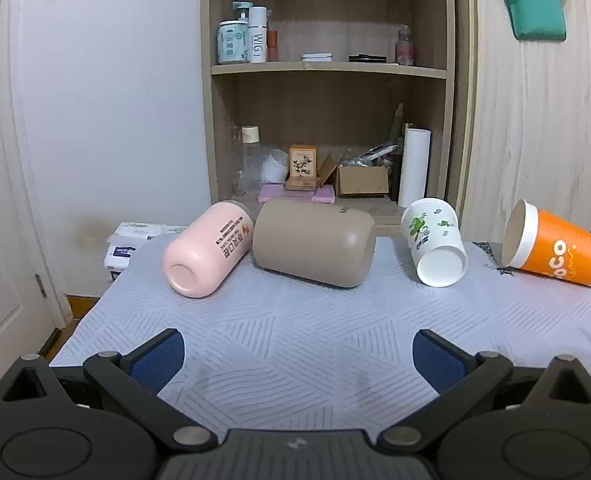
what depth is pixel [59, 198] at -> 1129 mm
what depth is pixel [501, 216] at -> 651 mm
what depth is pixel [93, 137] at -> 1033 mm
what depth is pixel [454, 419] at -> 62 mm
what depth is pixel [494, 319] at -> 291 mm
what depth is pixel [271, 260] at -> 346 mm
